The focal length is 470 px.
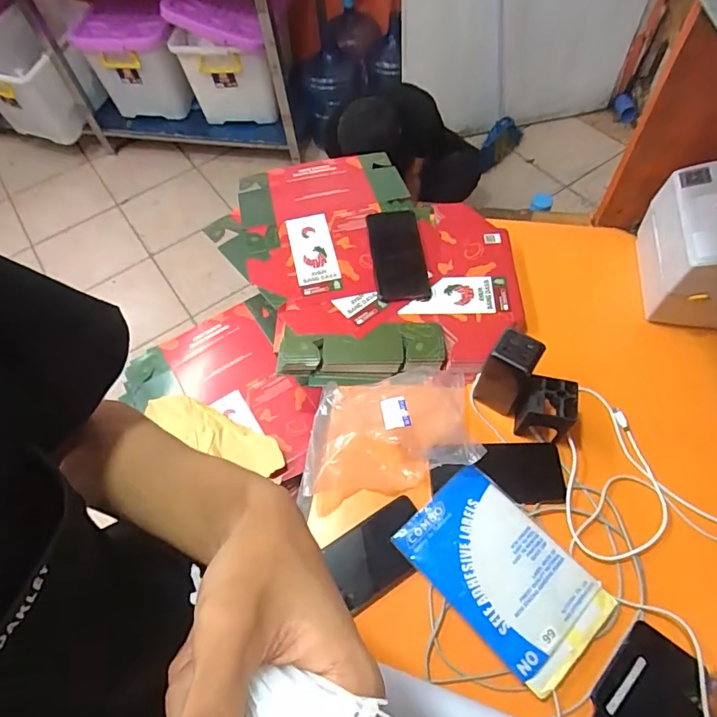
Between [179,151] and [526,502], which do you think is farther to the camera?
[179,151]

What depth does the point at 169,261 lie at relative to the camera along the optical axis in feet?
6.60

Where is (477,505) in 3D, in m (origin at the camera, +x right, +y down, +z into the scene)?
(0.147, 0.180, 0.582)

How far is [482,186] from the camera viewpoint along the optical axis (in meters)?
2.09

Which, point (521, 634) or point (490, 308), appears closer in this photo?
point (521, 634)

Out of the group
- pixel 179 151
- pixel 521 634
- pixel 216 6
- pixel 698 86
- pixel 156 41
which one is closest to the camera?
pixel 521 634

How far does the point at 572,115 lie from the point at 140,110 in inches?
80.19

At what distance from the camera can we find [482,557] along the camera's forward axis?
0.55 metres

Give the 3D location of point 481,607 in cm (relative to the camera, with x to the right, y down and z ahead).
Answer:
(13.7, 27.9, 53.1)

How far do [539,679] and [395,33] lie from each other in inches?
80.39

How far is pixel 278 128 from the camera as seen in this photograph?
2.16 metres

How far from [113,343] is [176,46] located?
7.187ft

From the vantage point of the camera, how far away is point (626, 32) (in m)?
1.90

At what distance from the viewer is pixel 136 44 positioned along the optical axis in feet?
6.56

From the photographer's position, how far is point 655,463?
28.53 inches

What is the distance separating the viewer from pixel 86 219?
2.35 meters

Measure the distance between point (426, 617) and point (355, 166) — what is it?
2.446 feet

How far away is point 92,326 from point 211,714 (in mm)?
248

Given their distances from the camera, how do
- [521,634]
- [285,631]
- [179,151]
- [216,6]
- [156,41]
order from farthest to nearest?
[179,151] → [156,41] → [216,6] → [521,634] → [285,631]

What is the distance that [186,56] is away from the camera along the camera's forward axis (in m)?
2.00

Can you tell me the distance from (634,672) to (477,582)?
167mm

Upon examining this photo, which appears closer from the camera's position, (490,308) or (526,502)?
(526,502)

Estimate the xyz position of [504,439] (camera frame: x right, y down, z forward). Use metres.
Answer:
(0.199, 0.110, 0.645)
